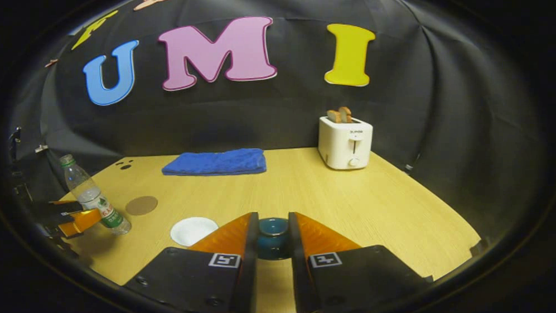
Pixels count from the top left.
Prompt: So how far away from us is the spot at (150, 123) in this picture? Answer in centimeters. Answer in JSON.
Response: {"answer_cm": 49.1}

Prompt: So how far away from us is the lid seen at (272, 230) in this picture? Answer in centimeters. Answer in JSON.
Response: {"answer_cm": 12.0}

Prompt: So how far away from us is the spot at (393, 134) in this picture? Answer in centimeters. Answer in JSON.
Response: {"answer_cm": 53.0}

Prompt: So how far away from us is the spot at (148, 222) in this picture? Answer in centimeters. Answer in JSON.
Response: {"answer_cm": 24.2}

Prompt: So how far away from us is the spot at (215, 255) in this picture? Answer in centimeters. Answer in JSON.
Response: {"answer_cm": 6.5}

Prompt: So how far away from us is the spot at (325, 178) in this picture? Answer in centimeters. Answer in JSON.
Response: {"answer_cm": 41.2}

